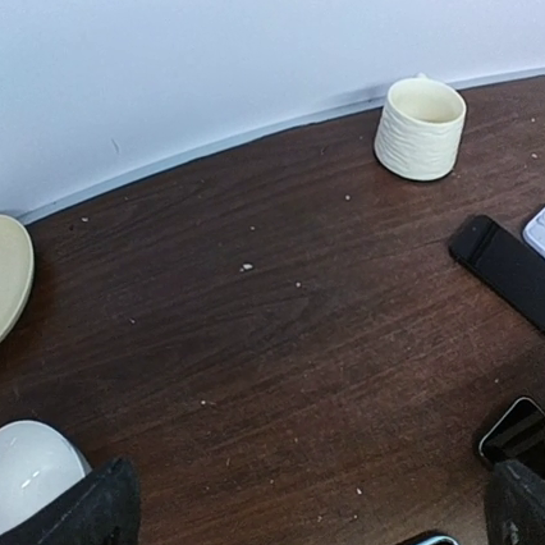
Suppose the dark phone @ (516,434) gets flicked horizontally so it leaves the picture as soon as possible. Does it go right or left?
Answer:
Right
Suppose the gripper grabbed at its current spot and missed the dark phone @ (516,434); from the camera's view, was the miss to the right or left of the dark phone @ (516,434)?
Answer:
Left
